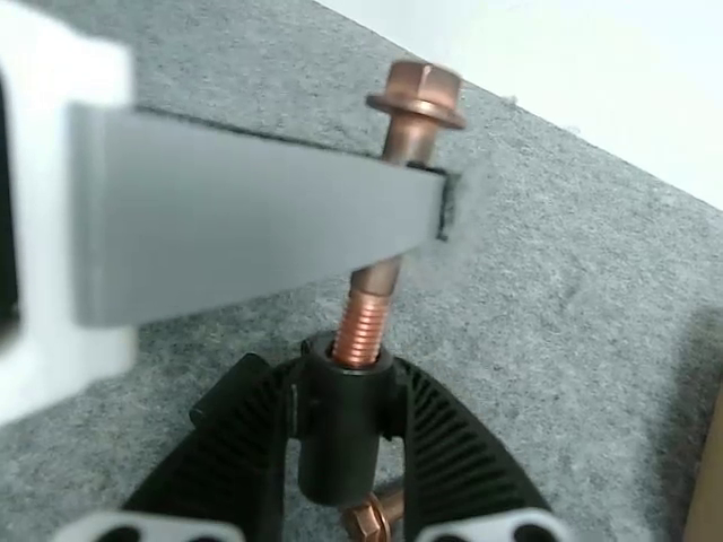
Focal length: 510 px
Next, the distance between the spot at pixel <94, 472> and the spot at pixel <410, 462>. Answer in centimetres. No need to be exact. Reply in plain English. I'd say 14 centimeters.
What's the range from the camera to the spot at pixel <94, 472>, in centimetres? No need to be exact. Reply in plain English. 18 centimeters, roughly.
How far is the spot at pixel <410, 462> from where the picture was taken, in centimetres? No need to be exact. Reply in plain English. I'd say 9 centimeters.
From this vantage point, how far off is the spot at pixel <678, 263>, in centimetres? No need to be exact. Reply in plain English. The spot at pixel <678, 263> sits about 33 centimeters away.
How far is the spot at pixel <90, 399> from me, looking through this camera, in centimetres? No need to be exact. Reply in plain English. It's about 20 centimeters away.
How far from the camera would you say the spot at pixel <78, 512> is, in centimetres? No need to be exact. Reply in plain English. 17 centimeters from the camera.
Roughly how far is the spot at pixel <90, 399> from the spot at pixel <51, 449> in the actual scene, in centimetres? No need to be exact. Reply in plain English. It comes to 2 centimeters.
